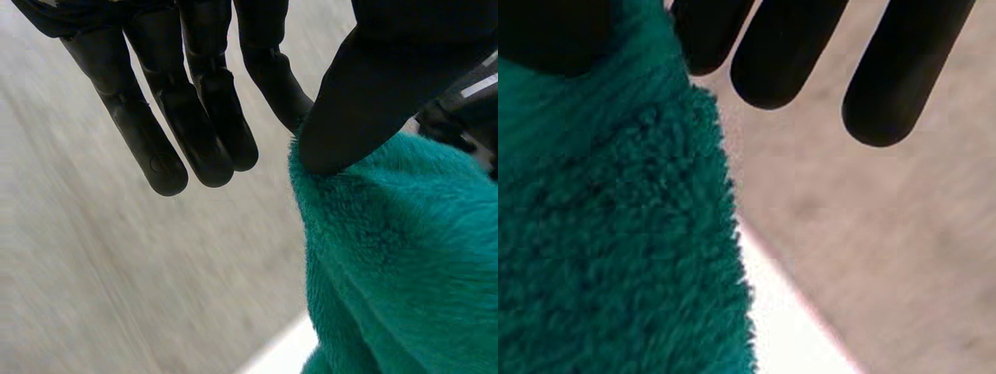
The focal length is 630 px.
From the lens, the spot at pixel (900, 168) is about 65.2 cm away.
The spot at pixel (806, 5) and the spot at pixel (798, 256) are 58.2 cm apart.
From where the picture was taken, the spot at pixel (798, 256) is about 70.5 cm away.
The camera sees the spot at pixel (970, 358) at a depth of 64.3 cm.
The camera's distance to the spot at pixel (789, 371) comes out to 57.4 cm.
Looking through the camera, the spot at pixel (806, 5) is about 13.6 cm away.
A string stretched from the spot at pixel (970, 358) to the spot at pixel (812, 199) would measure 21.4 cm.
